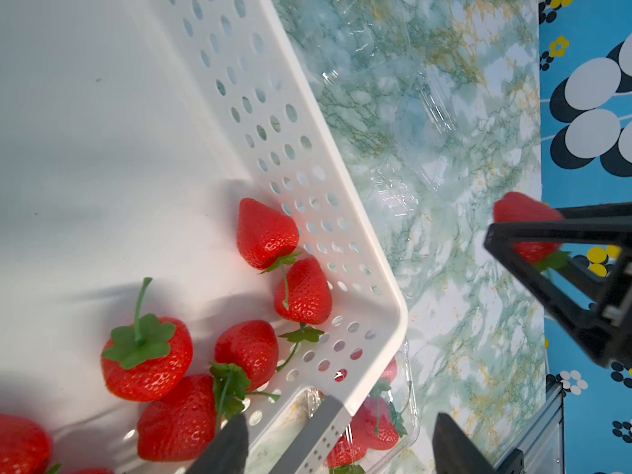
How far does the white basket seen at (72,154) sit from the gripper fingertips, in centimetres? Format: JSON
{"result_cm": 17.3}
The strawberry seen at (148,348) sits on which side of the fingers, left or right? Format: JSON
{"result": "left"}
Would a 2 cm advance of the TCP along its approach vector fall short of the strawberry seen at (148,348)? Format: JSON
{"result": true}
